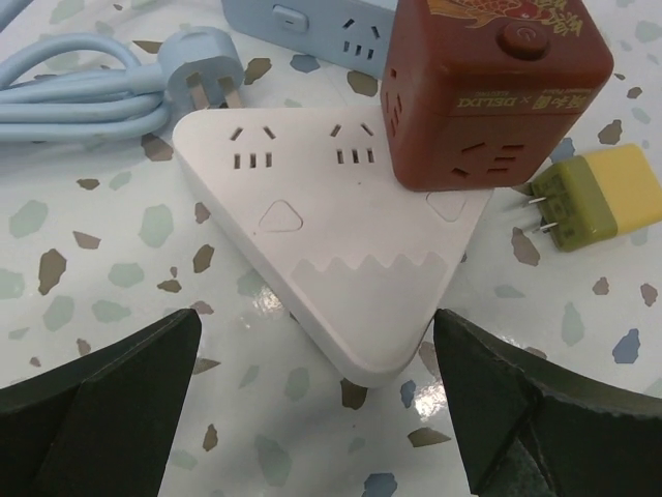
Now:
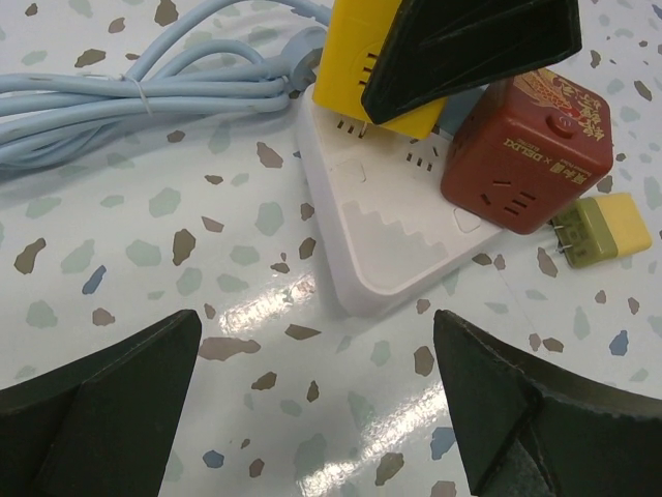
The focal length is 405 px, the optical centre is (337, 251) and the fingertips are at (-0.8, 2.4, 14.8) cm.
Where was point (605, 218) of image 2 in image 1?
[599, 184]
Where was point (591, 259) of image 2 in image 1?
[582, 240]
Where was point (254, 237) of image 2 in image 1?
[138, 251]
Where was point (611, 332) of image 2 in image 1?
[616, 333]
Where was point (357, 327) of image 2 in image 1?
[267, 353]
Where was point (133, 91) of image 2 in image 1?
out of view
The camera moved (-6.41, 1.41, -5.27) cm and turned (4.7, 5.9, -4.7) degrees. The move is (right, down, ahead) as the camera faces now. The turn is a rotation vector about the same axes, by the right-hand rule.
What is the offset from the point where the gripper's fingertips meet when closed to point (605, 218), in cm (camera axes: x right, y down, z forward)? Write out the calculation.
In image 1: (599, 184)
Lens distortion: small
Without the rotation = (599, 184) rotated by (-4.7, -5.9, 4.7) degrees = (545, 239)
Shift in x = 545 - 605 = -60 px
Pixels from centre = 545 - 337 = 208 px
Depth = (focal length * move right - pixels from centre * move ahead) / shift = (405 * (-6.41) - 208 * (-5.27)) / (-60) = (-2596.05 - (-1096.16)) / (-60) = -1499.89 / (-60) = 25.0 cm
Right of the camera ~ 16.8 cm
Down from the camera ~ -2.1 cm
From the fingertips = (right, down, depth) - fingertips = (16.8, -2.1, 25.0) - (-0.8, 2.4, 14.8) = (17.6, -4.5, 10.2) cm
Would the fingertips close on that exact spot? no
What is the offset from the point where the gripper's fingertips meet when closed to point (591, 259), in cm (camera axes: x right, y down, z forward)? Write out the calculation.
In image 1: (582, 240)
Lens distortion: small
Without the rotation = (582, 240) rotated by (-4.7, -5.9, 4.7) degrees = (528, 290)
Shift in x = 528 - 591 = -63 px
Pixels from centre = 528 - 337 = 191 px
Depth = (focal length * move right - pixels from centre * move ahead) / shift = (405 * (-6.41) - 191 * (-5.27)) / (-63) = (-2596.05 - (-1006.57)) / (-63) = -1589.48 / (-63) = 25.2 cm
Right of the camera ~ 16.0 cm
Down from the camera ~ 0.5 cm
From the fingertips = (right, down, depth) - fingertips = (16.0, 0.5, 25.2) - (-0.8, 2.4, 14.8) = (16.8, -1.9, 10.4) cm
Would the fingertips close on that exact spot? no
